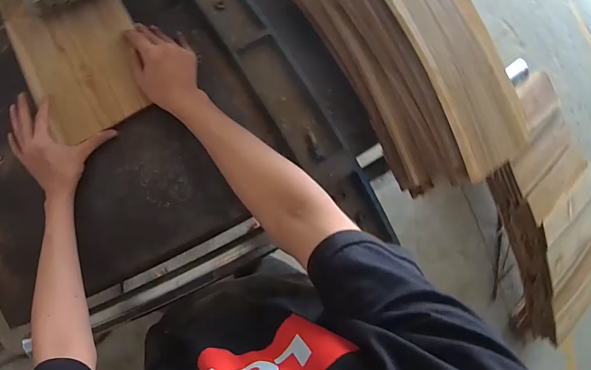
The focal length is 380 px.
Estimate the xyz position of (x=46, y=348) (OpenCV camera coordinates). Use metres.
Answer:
(-0.249, 0.183, 0.315)

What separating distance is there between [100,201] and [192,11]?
35.4cm

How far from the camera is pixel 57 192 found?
47.2cm

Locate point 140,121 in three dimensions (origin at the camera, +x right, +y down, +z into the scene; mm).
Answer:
(-244, -101, 568)

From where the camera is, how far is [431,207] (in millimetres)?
1630

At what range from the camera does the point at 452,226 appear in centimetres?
171.4

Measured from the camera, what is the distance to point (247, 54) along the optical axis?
598mm

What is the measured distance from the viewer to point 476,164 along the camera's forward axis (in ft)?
1.624

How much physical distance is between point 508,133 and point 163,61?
1.732ft

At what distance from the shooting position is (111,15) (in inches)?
21.58

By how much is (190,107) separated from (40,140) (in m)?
0.237

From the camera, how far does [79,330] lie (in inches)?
14.35

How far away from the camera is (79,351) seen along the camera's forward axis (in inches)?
13.29

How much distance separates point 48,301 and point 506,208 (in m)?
1.702

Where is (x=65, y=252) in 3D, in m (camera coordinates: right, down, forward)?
(-0.293, 0.095, 0.429)

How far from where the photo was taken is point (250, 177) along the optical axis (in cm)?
44.0

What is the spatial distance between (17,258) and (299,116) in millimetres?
524
